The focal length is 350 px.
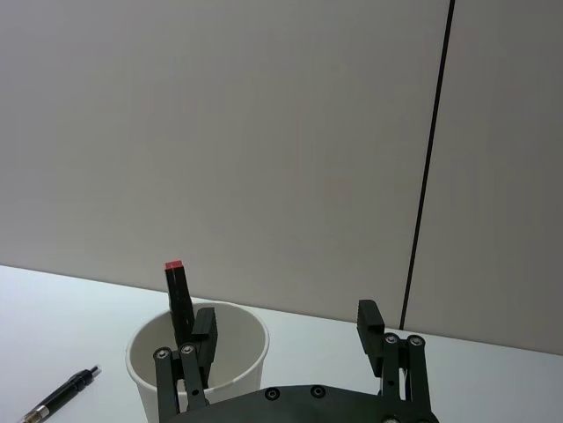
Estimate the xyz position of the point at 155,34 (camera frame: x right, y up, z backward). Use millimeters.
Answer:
(-133, 189, -367)

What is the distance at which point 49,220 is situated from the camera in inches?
19.49

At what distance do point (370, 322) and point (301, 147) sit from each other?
0.249 meters

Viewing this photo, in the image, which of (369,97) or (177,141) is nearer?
(369,97)

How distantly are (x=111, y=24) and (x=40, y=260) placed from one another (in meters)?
0.364

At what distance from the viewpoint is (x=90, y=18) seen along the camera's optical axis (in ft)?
1.244

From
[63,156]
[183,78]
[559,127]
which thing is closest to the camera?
[559,127]

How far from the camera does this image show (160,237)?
0.455m

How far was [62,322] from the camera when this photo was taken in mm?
414

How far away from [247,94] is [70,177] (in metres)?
0.275

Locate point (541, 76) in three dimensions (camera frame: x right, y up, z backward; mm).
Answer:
(221, 114, -290)

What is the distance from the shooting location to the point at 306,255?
40.8 cm

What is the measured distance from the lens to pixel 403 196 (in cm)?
35.6

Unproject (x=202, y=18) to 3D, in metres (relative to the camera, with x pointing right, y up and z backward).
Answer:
(-0.078, 0.196, -0.348)

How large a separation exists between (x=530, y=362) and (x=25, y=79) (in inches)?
26.22

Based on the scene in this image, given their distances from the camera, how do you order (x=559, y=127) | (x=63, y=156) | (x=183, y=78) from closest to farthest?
1. (x=559, y=127)
2. (x=183, y=78)
3. (x=63, y=156)

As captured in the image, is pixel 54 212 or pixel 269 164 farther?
pixel 54 212

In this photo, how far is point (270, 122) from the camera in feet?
1.201

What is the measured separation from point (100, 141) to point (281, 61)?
0.814 feet

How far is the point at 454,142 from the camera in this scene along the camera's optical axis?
0.325 meters

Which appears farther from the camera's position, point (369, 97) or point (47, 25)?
point (47, 25)

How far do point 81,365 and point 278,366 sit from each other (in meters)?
0.204

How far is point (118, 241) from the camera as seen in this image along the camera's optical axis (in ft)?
1.561
